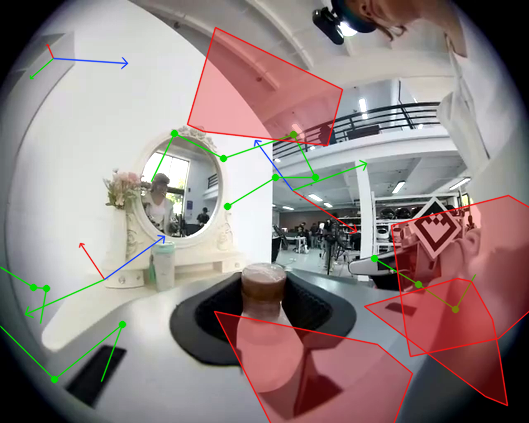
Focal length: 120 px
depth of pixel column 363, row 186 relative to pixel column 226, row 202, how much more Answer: Roughly 3.9 feet.
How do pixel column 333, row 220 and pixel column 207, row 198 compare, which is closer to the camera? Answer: Pixel column 207, row 198.
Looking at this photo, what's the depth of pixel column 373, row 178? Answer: Roughly 9.5 feet.
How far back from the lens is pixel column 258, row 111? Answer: Roughly 13.9 feet.
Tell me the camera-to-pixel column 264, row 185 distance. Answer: Roughly 3.8 feet.
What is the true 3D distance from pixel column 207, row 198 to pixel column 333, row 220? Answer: Roughly 8.9 feet.
